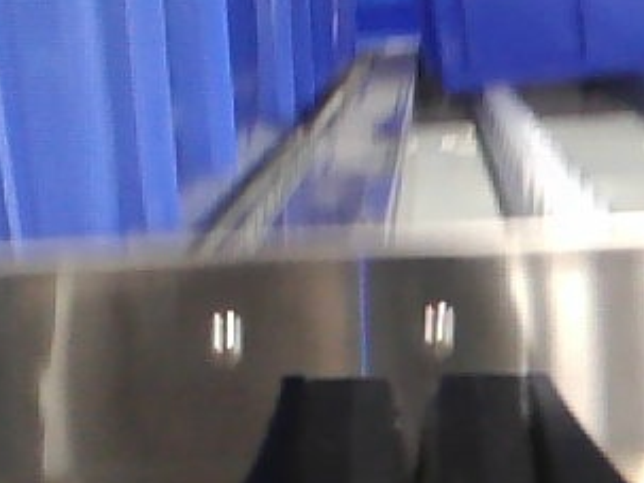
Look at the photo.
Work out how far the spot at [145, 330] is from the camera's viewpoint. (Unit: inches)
10.7

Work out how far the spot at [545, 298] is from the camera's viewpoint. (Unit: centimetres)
26.5

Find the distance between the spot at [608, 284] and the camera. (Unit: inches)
10.4

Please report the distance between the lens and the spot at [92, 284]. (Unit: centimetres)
26.8

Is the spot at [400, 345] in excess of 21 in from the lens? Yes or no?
no

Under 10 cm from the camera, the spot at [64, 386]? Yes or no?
no

